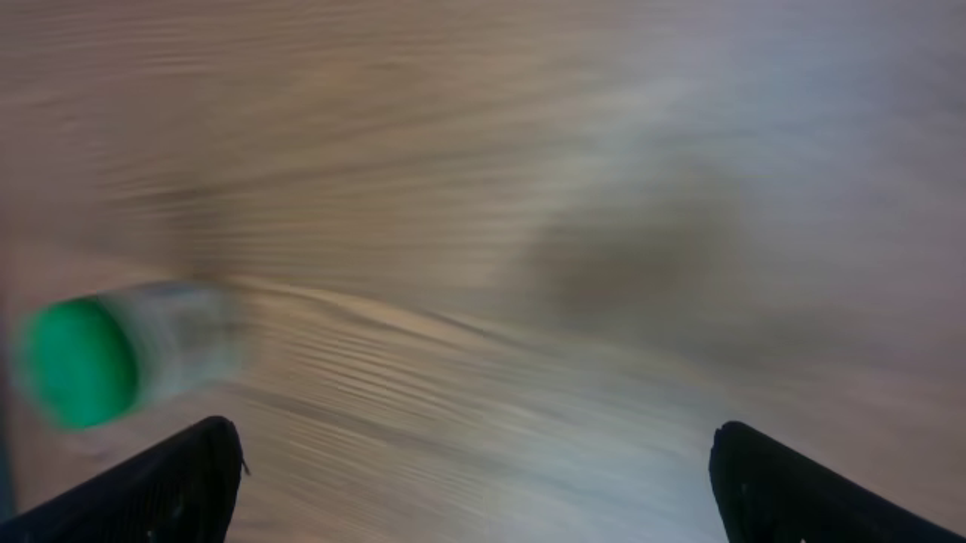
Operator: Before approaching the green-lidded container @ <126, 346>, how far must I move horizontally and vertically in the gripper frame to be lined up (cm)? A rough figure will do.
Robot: 17 centimeters left / 6 centimeters down
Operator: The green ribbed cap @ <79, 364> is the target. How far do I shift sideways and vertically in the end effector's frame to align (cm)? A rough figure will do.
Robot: 20 centimeters left / 7 centimeters down
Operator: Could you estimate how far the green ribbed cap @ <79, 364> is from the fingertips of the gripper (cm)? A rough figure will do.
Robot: 24 centimeters
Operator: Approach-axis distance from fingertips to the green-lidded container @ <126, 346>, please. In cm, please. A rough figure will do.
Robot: 13 centimeters
